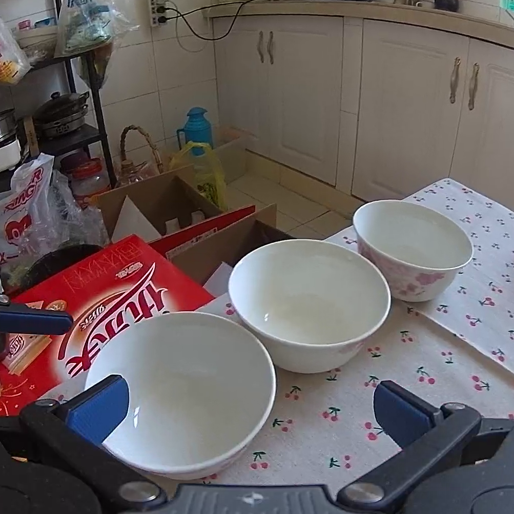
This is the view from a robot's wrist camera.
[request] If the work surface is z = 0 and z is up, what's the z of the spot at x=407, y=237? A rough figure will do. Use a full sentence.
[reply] Relative to the work surface, the height of the spot at x=407, y=237 is 24mm.
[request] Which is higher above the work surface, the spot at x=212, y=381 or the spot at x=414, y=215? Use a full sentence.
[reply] The one that's higher is the spot at x=414, y=215.
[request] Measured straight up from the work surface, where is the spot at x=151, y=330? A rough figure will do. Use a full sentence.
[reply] Relative to the work surface, the height of the spot at x=151, y=330 is 45mm.
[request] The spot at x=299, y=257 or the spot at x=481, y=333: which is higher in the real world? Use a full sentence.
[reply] The one that's higher is the spot at x=299, y=257.
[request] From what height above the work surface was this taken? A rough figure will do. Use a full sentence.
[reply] The camera is 226mm above the work surface.
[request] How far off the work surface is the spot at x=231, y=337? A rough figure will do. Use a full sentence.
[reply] Relative to the work surface, the height of the spot at x=231, y=337 is 46mm.
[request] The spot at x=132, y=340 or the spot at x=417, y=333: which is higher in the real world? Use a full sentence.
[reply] Of the spot at x=132, y=340 and the spot at x=417, y=333, the spot at x=132, y=340 is higher.
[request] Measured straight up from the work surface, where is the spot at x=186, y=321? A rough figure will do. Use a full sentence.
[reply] Relative to the work surface, the height of the spot at x=186, y=321 is 47mm.
